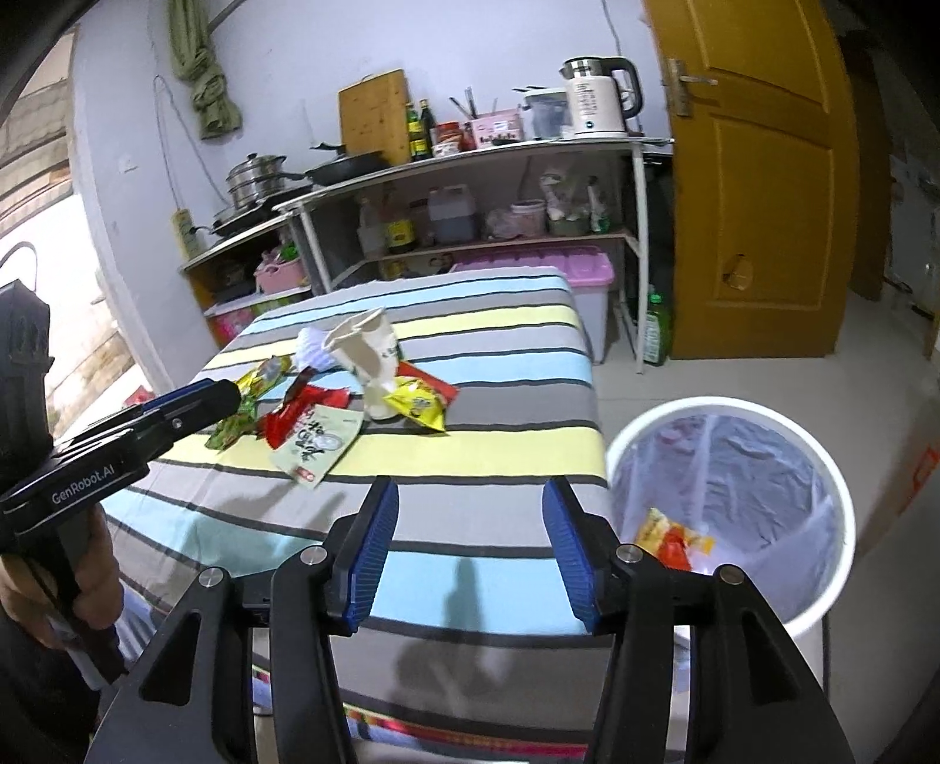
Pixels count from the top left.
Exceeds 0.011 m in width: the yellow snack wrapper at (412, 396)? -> Yes.
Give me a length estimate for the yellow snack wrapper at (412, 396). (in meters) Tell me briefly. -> Looks like 0.043 m.
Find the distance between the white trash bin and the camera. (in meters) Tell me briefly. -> Around 0.311 m.
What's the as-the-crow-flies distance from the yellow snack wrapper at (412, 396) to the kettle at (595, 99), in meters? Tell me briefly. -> Around 0.861 m, point to point.
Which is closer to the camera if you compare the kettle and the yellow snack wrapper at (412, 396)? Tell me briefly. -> The yellow snack wrapper, I think.
